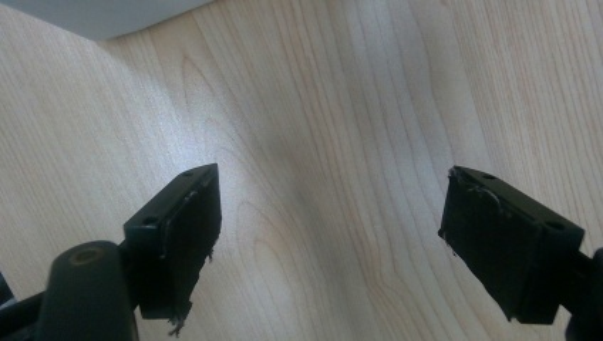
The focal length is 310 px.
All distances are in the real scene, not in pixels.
Question: How far does the spot at pixel column 275, row 31 sit from the spot at pixel column 59, row 179?
Answer: It's about 13 cm.

Question: Report the depth value at the spot at pixel column 59, row 179.
Answer: Around 15 cm.

Question: What's the distance between the spot at pixel column 270, row 108 and the spot at pixel column 361, row 243?
Answer: 8 cm

Question: How far does the spot at pixel column 17, row 162 lie from the point of view of this shot?
Answer: I'd estimate 15 cm.

Question: What's the range from the camera to the spot at pixel column 329, row 321?
Answer: 17 cm from the camera.

Question: The spot at pixel column 270, row 108: more than 6.7 cm from the lens or not?
Answer: Yes.

Question: Estimate how far from the lens the spot at pixel column 404, row 193 is.
Answer: 16 cm, roughly.

Question: distance from camera to the spot at pixel column 275, row 31?
Answer: It's 15 cm away.

